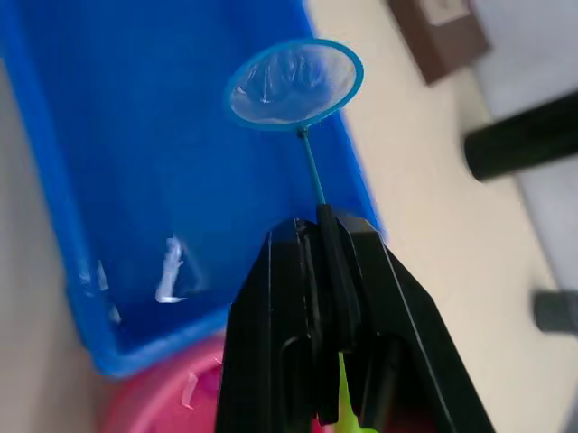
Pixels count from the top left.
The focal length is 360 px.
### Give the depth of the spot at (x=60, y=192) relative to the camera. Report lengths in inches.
~5.6 inches.

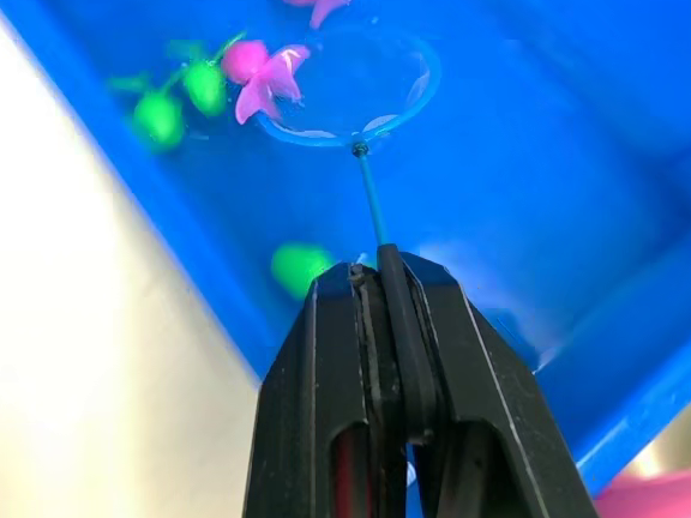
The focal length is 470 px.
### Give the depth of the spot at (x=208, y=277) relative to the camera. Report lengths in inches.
~4.7 inches.

